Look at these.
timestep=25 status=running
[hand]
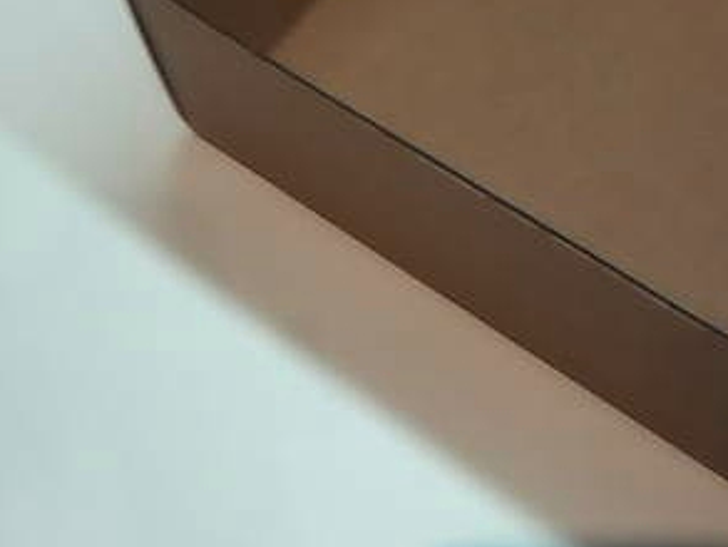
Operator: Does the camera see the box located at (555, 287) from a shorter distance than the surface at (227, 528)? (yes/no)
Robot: Yes.
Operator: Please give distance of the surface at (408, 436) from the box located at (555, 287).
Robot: Approximately 5.2 cm.
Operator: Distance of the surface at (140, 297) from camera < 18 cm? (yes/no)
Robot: No.
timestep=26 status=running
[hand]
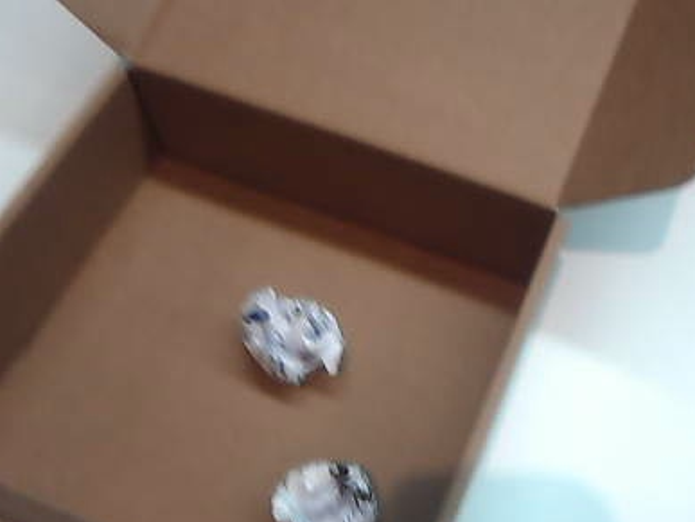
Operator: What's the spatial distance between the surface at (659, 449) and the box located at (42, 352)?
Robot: Approximately 26.6 cm.
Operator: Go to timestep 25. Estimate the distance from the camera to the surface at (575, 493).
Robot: Approximately 22.4 cm.
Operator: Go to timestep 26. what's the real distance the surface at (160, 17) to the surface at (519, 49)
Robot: Approximately 15.7 cm.
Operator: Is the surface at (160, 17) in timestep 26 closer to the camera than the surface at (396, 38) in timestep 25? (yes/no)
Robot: No.
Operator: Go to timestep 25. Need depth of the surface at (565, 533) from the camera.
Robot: Approximately 22.1 cm.
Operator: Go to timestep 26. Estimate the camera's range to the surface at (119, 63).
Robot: Approximately 36.7 cm.
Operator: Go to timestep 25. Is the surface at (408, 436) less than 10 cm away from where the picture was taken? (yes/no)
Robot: No.
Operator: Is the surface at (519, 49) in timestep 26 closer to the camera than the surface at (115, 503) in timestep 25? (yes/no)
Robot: No.
